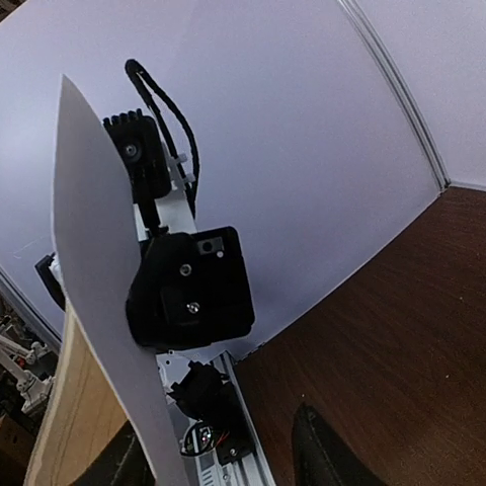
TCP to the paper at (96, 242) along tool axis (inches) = 1.3
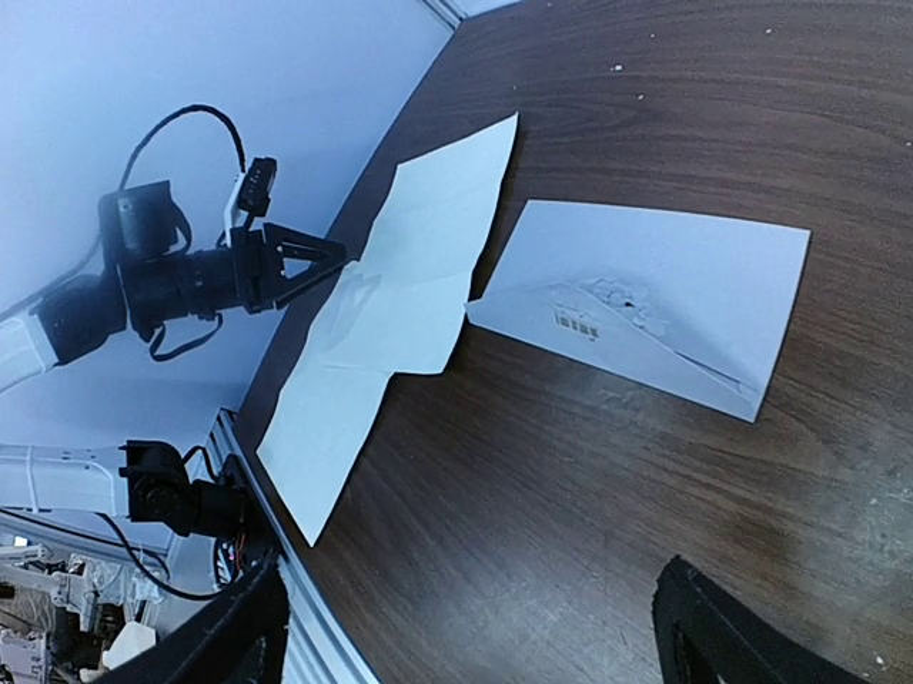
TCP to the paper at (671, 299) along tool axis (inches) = 7.3
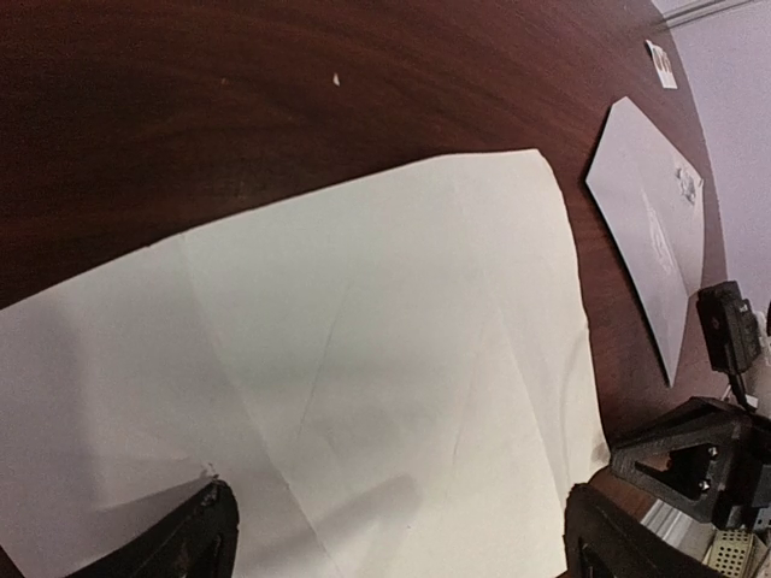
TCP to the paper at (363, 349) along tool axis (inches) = 1.7
